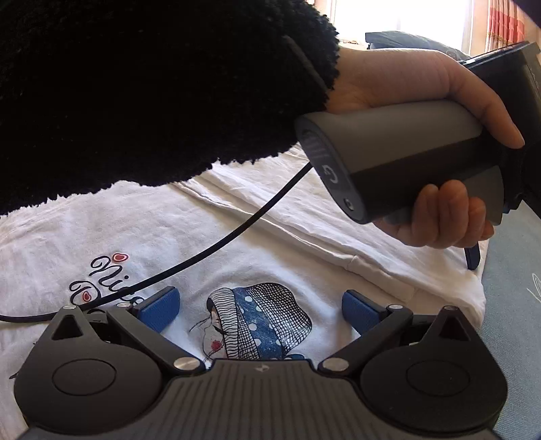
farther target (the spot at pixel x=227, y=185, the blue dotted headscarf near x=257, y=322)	The spot at pixel x=227, y=185
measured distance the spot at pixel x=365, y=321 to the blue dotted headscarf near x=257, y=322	69 mm
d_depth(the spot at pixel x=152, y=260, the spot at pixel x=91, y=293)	33 mm
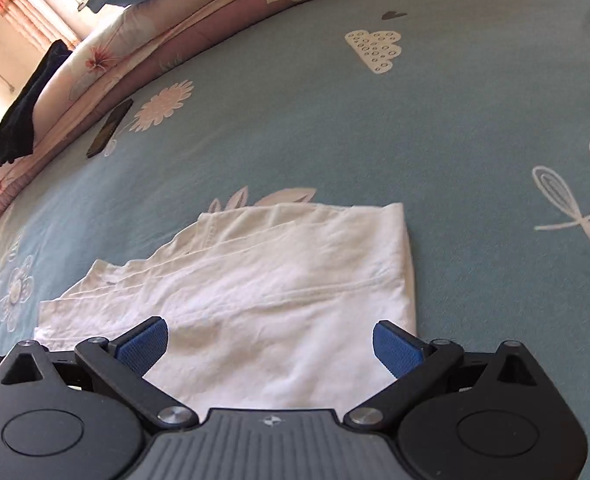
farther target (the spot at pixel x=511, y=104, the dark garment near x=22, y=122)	The dark garment near x=22, y=122
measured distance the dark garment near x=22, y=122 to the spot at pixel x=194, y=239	798 mm
